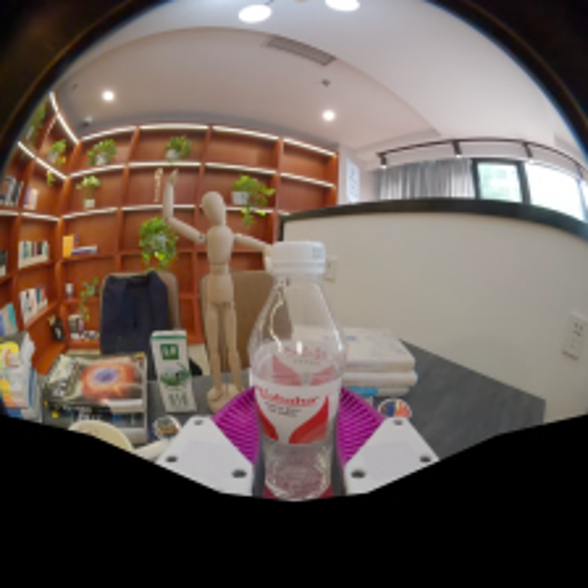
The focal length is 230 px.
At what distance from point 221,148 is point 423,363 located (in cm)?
251.2

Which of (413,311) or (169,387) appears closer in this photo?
(169,387)

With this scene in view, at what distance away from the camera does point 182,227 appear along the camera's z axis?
257 millimetres

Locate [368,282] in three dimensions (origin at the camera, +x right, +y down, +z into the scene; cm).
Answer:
(25.3, -3.8, 76.0)

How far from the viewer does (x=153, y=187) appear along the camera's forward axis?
1.754 metres

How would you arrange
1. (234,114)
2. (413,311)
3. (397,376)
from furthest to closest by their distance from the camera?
(234,114) → (413,311) → (397,376)

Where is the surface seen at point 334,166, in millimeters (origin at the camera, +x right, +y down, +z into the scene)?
(485, -1548, 2480)

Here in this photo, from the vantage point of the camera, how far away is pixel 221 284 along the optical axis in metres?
0.293

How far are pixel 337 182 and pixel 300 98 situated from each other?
45.66 inches

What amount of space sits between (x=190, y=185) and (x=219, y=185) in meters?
0.304

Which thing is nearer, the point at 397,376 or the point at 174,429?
the point at 174,429

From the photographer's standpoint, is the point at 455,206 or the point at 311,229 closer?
the point at 455,206

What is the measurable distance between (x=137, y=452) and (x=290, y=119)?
8.623 feet

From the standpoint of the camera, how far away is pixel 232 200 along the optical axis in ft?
6.776

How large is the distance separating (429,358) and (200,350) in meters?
1.993

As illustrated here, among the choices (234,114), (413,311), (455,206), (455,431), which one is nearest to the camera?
(455,431)

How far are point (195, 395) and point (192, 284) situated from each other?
77.13 inches

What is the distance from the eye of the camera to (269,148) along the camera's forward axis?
7.301ft

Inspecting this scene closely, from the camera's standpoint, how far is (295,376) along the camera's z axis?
0.316ft

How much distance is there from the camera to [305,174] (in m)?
2.487

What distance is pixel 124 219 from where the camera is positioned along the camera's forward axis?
5.488 ft

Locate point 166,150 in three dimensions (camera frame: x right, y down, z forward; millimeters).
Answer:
(-1249, -1385, 1638)

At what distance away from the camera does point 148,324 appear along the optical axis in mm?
731
